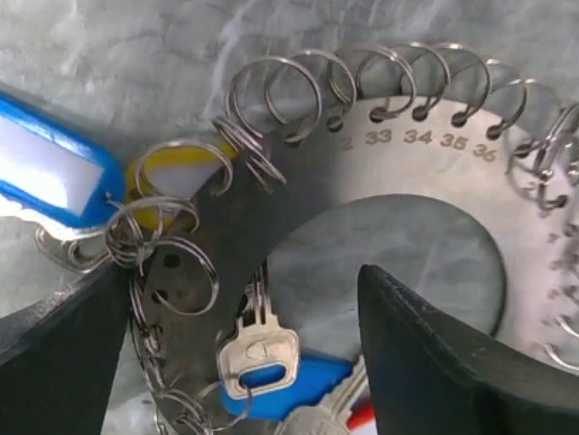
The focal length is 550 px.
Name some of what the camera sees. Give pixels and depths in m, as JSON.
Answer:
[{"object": "blue-tagged key", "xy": [26, 160], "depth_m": 0.130}, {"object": "yellow tag", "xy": [172, 164], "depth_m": 0.140}, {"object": "blue-headed key", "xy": [285, 377], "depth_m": 0.167}]

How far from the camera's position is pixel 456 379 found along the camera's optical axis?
0.253ft

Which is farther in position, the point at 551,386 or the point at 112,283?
the point at 112,283

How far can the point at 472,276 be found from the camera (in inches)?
6.93

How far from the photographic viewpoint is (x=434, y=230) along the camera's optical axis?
166 millimetres

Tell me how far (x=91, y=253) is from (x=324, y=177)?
6.6 centimetres

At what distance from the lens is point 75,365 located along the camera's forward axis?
0.109 m

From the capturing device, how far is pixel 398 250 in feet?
0.546

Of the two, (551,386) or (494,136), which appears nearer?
(551,386)

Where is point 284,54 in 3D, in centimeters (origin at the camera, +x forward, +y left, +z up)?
(13.5, 0.1, 4.0)

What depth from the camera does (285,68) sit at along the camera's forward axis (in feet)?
0.448

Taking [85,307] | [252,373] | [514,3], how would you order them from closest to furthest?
[85,307]
[514,3]
[252,373]

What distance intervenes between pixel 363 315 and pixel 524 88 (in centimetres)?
7.6

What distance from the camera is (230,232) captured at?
0.148 m

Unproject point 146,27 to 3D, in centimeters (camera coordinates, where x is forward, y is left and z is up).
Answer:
(12.6, 3.3, 4.4)

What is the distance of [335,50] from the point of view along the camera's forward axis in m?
0.137

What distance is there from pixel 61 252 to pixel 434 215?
10.5 centimetres

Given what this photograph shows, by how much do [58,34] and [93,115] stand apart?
0.78 inches
